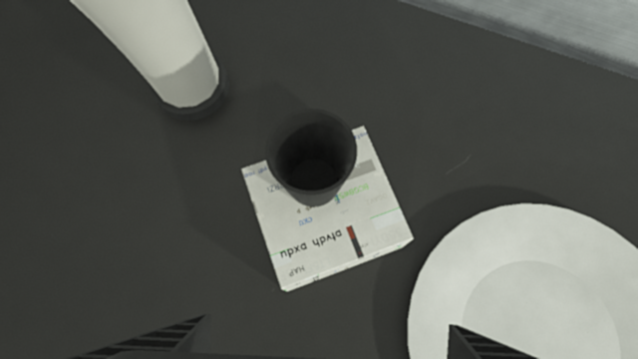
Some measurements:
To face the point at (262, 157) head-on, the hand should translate 0.081 metres left and 0.046 metres up.
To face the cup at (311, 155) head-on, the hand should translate 0.021 metres left and 0.053 metres up.
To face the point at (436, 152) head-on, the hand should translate 0.117 metres right and 0.051 metres up.
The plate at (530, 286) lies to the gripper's right.
